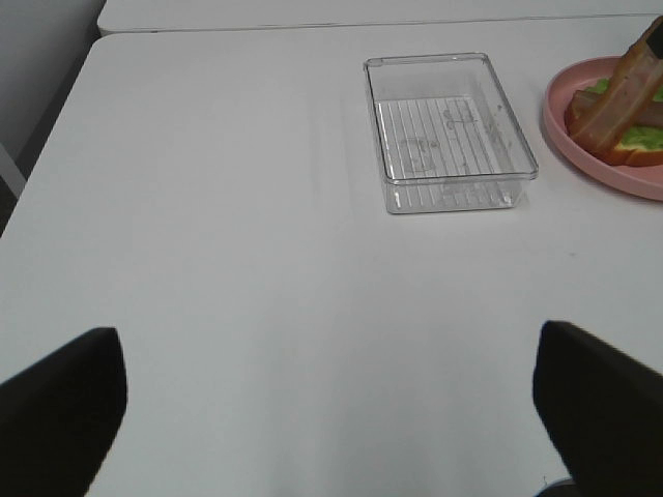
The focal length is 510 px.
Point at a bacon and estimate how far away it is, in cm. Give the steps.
Pixel: (636, 80)
Endpoints: (613, 75), (648, 101)
Apparent size = √((648 - 613)² + (101 - 75)²) = 44 px
Physical size ≈ 4.0 cm
Depth = focal length · physical size / apparent size = 510 · 4.0 / 44 = 46.4 cm
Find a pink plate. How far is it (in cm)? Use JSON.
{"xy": [643, 181], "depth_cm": 46.6}
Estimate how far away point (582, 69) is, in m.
0.580
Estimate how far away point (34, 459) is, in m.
0.086
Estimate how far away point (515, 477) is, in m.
0.330
